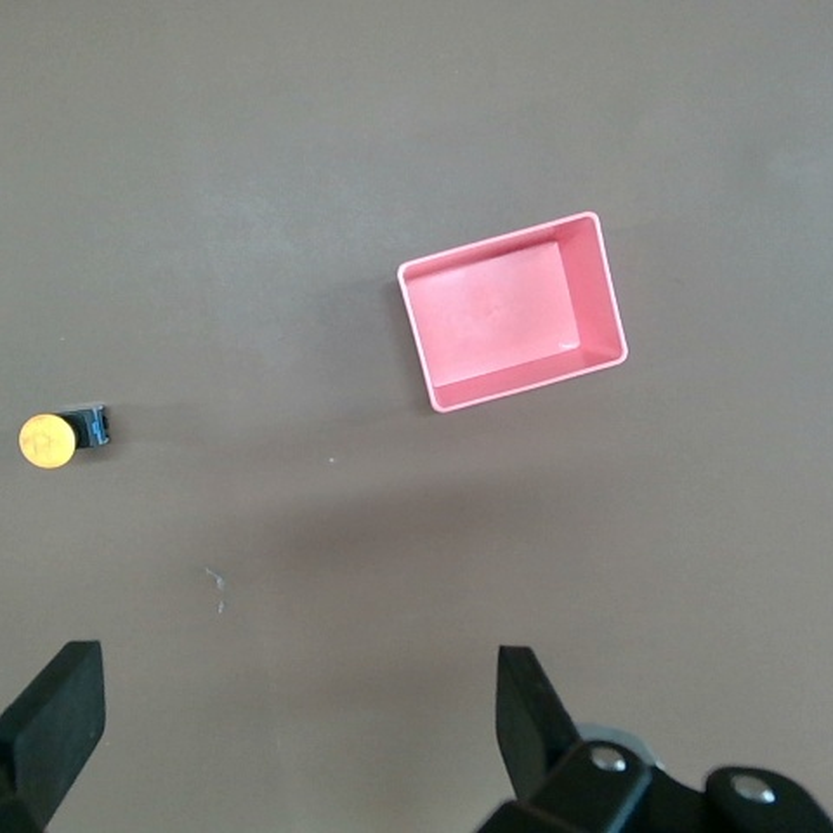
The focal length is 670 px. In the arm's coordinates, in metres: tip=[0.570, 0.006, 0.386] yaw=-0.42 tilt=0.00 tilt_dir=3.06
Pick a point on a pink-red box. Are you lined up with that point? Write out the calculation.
Pink-red box: at (512, 314)
Spot straight below the gripper: (334, 436)
Error right in the image ≈ 0.143 m
Error up in the image ≈ 0.098 m
Image right, in the arm's axes = (cos(yaw), sin(yaw)) = (cos(-0.42), sin(-0.42)) = (0.913, -0.408)
Image up, in the arm's axes = (-sin(yaw), cos(yaw)) = (0.408, 0.913)
Move = error right × image right + error up × image up = 0.143 × (0.913, -0.408) + 0.098 × (0.408, 0.913) = (0.171, 0.031) m
Goal = tip + move = (0.570, 0.006) + (0.171, 0.031) = (0.741, 0.037) m
Length of the move = √(0.171² + 0.031²) = 0.174 m
Lined up (within 0.02 m)? 0.174 ≥ 0.02, so no
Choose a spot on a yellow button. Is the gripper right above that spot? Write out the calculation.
Yellow button: at (52, 439)
Spot straight below the gripper: (334, 436)
Error right in the image ≈ -0.196 m
Error up in the image ≈ 0.011 m
Image right, in the arm's axes = (cos(yaw), sin(yaw)) = (cos(-0.42), sin(-0.42)) = (0.913, -0.408)
Image up, in the arm's axes = (-sin(yaw), cos(yaw)) = (0.408, 0.913)
Move = error right × image right + error up × image up = -0.196 × (0.913, -0.408) + 0.011 × (0.408, 0.913) = (-0.174, 0.090) m
Goal = tip + move = (0.570, 0.006) + (-0.174, 0.090) = (0.396, 0.096) m
Length of the move = √((-0.174)² + 0.090²) = 0.196 m
Lined up (within 0.02 m)? 0.196 ≥ 0.02, so no
